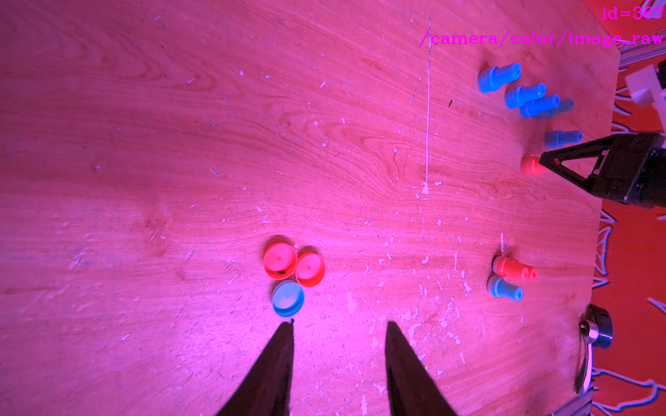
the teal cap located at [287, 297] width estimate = 27 millimetres
